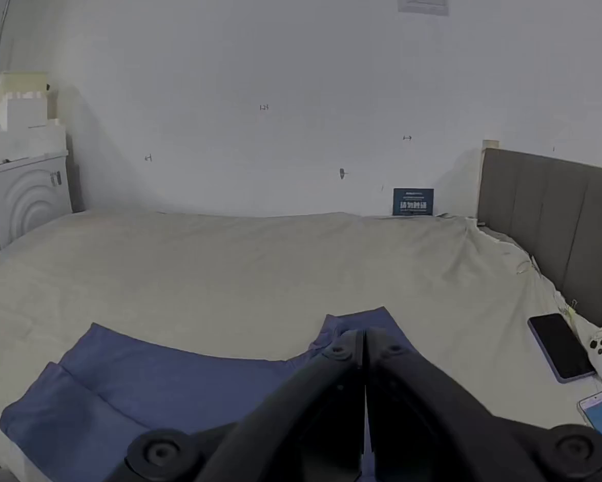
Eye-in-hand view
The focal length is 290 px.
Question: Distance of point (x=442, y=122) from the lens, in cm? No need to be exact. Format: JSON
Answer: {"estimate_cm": 103}

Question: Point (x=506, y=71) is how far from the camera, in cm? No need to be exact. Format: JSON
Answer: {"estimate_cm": 88}

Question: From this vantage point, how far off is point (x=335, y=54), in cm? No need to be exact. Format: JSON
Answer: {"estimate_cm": 102}

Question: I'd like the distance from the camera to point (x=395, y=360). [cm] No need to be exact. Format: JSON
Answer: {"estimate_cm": 8}

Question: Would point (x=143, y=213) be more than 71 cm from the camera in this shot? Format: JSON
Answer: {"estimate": true}

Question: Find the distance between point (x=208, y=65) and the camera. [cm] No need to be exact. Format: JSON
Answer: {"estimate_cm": 114}

